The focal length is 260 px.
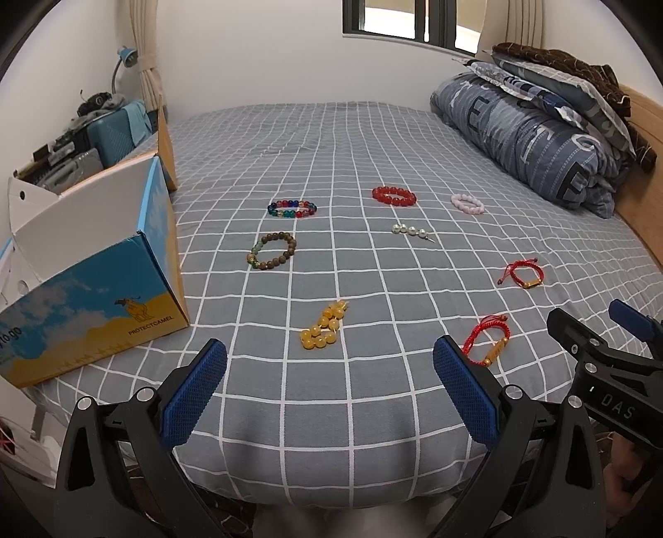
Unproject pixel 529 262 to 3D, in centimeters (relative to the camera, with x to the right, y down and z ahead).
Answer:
(30.2, -1.3, 29.7)

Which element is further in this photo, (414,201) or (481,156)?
(481,156)

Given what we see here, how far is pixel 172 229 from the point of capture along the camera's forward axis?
0.997 ft

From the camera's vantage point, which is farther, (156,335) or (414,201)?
(414,201)

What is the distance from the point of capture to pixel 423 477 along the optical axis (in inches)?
5.06

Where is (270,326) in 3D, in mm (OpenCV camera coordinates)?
(-55, 50, 228)

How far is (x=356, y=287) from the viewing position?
0.265 metres

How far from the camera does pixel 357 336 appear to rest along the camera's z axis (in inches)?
8.68

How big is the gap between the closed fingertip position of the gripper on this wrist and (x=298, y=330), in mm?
102

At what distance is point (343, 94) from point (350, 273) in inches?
44.97

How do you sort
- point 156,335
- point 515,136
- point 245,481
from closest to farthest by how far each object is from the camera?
point 245,481, point 156,335, point 515,136

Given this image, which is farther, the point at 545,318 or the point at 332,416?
the point at 545,318

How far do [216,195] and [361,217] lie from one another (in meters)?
0.273

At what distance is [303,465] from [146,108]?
1491mm

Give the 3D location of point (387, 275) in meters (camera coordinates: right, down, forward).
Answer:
(0.064, 0.004, 0.279)

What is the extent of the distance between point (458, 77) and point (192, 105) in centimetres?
135.3

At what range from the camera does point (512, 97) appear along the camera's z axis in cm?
55.3

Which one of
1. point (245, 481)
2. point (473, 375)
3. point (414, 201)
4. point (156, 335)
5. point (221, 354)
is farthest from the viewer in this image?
point (414, 201)

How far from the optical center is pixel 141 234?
0.149 m

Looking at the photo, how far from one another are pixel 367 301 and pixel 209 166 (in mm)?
588

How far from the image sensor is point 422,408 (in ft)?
0.543

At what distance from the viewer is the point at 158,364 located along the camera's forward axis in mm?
189

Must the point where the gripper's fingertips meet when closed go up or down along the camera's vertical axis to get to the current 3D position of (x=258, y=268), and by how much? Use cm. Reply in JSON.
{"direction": "up", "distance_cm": 3.8}

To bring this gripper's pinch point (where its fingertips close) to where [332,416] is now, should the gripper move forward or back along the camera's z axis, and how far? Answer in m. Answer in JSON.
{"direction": "forward", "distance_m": 0.034}

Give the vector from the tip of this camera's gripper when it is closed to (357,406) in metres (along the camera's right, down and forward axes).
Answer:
(0.021, 0.065, 0.040)

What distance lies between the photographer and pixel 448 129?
904 mm

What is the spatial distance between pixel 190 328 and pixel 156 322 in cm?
3.7
